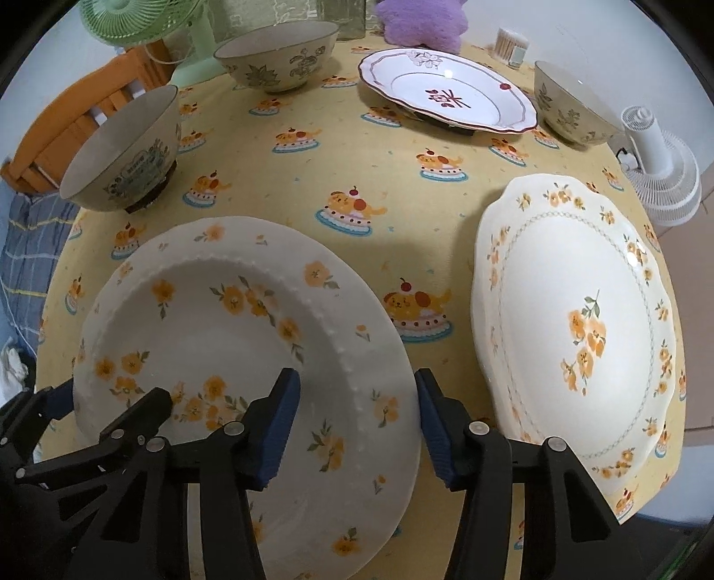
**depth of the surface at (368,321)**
about 11.1 cm

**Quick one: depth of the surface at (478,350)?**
about 10.5 cm

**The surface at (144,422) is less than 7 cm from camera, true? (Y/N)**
N

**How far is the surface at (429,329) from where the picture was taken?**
about 14.4 cm

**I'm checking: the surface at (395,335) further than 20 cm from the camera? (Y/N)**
N

